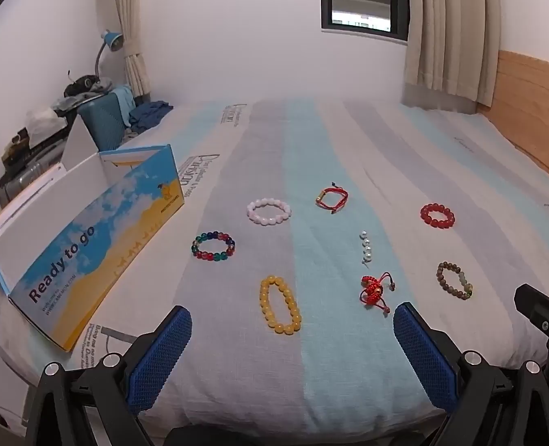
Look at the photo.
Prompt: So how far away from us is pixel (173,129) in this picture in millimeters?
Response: The estimated depth of pixel (173,129) from the camera is 985 mm.

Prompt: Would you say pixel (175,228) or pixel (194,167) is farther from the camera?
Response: From the camera's viewpoint, the farther of pixel (175,228) and pixel (194,167) is pixel (194,167).

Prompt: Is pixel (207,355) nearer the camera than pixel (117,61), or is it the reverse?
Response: Depth-wise, of pixel (207,355) and pixel (117,61), the nearer is pixel (207,355).

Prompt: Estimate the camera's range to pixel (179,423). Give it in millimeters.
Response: Along the camera's viewing axis, pixel (179,423) is 177 mm out.

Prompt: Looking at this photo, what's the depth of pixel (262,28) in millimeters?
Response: From the lens, pixel (262,28) is about 1002 mm away.

